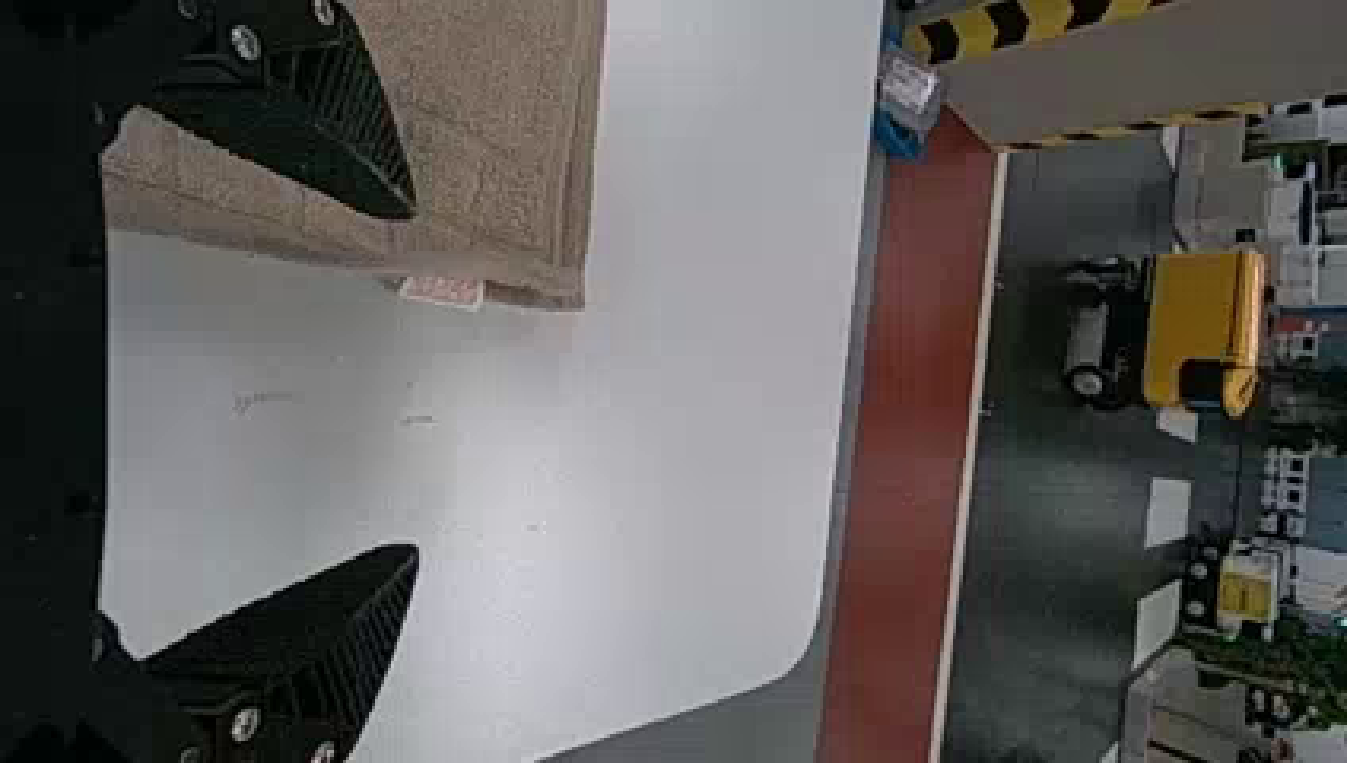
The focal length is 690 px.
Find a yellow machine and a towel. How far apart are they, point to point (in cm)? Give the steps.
Yellow machine: at (1167, 325), depth ≈ 321.6 cm
Towel: at (487, 61), depth ≈ 24.1 cm
Offset across the image ≈ 234.7 cm
Depth offset = 321.6 - 24.1 = 297.5 cm
Straight-line distance = √(offset across the image² + depth offset²) = √(234.7² + 297.5²) = 378.9 cm
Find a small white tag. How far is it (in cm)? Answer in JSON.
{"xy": [452, 294], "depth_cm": 23.5}
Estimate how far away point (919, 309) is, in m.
2.309
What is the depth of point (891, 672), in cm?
233.2
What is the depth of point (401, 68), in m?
0.222
